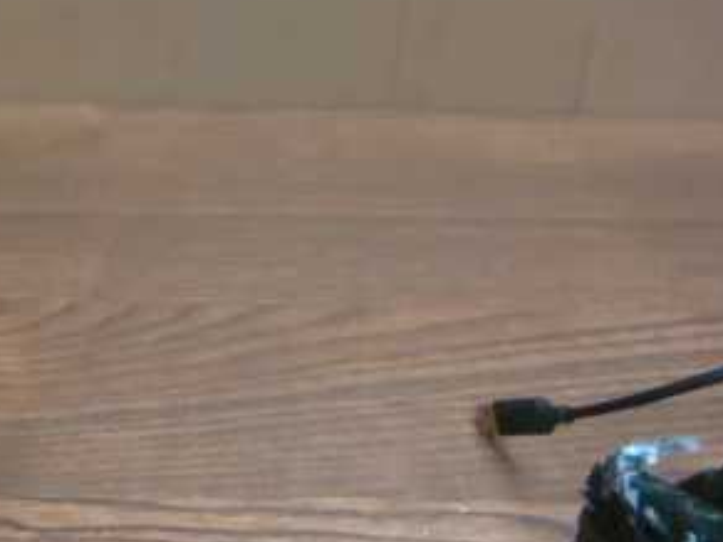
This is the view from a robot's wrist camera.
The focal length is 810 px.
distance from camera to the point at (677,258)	48.9 cm
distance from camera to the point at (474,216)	50.2 cm
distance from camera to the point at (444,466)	33.4 cm
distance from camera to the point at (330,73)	59.3 cm
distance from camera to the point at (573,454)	35.1 cm
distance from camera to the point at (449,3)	58.4 cm
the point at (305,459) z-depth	32.5 cm
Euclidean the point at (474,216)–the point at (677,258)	11.0 cm
